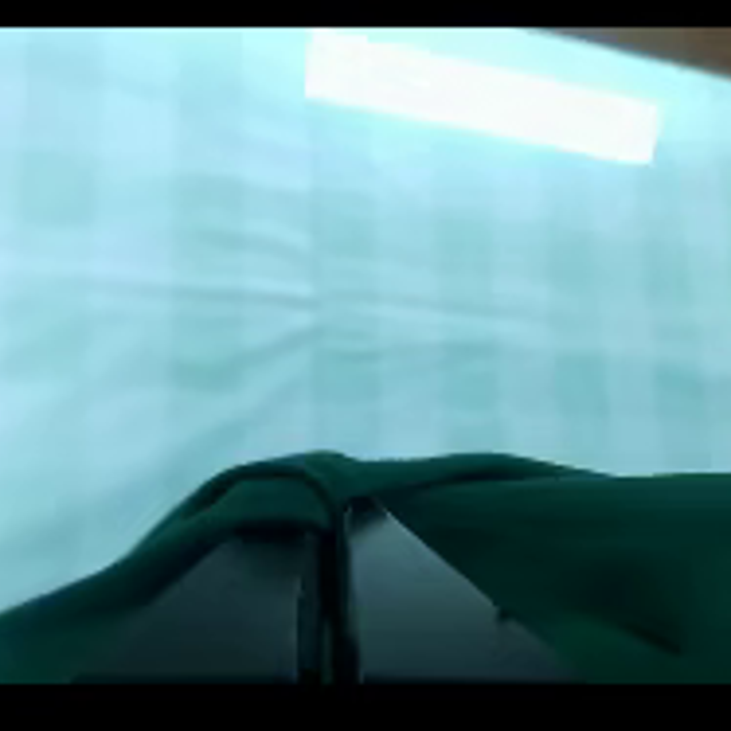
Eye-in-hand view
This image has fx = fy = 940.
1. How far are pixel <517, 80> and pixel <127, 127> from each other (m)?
Roughly 0.262 metres in a straight line.
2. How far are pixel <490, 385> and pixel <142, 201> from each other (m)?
Roughly 0.217 metres in a straight line.
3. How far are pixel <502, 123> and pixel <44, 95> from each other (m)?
Roughly 0.278 metres in a straight line.
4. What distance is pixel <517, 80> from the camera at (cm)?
It's 61.1 centimetres away.
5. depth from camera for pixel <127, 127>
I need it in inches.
Maybe 19.1 inches.
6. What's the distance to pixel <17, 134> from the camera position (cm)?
46.0 centimetres.
